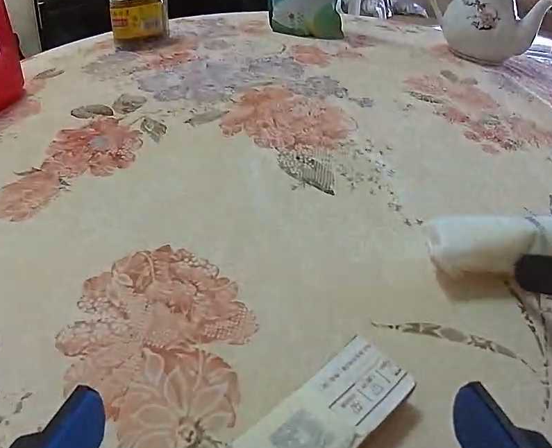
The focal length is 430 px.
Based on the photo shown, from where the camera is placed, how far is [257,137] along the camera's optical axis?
32.6 centimetres

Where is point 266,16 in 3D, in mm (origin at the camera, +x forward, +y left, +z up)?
(755, 19, 399)

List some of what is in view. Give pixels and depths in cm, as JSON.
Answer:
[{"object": "wrapper", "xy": [484, 243], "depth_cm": 19.3}, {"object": "round table", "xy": [213, 203], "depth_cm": 25.5}, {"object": "yellow-lidded jar", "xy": [140, 12], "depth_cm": 54.0}, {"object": "white teapot", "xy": [487, 12], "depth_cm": 52.5}, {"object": "small flat cardboard box", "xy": [325, 430], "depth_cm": 12.6}]

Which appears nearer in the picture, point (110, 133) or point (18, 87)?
point (110, 133)

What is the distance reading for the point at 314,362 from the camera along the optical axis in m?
0.17

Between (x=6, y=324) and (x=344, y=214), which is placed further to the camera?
(x=344, y=214)

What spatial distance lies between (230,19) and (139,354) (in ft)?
2.32

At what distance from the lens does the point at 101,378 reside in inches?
6.15

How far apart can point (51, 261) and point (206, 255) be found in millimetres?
88

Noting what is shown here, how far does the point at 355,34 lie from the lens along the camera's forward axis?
65.2 cm

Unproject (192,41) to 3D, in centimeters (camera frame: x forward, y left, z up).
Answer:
(59.1, 12.3, 27.5)

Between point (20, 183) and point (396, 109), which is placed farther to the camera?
point (396, 109)

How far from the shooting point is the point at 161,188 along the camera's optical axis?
26.8cm

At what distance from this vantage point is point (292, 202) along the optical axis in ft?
0.84

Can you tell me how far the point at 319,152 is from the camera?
310 millimetres

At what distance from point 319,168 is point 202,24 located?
0.54 m

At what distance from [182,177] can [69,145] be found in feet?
0.41

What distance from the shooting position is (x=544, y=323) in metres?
0.18
